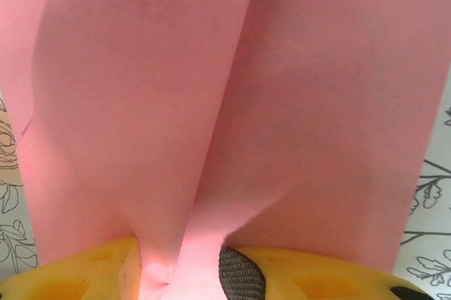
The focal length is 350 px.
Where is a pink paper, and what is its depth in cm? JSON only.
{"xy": [327, 100], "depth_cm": 6.5}
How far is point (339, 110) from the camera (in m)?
0.065
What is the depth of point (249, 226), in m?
0.083
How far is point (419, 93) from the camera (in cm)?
6.0
